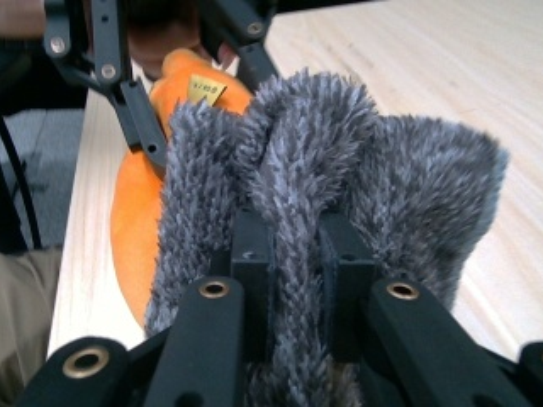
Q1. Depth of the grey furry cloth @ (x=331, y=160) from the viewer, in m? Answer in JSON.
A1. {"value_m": 0.087}

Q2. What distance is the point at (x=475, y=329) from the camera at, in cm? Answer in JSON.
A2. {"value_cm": 19.1}

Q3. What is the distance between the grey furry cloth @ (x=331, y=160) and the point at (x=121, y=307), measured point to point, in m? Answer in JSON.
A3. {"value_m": 0.163}

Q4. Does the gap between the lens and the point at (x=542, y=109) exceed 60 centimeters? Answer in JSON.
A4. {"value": false}

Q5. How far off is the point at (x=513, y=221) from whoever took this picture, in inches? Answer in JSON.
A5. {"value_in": 9.5}

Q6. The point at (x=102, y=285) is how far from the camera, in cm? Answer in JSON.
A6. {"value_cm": 21.0}

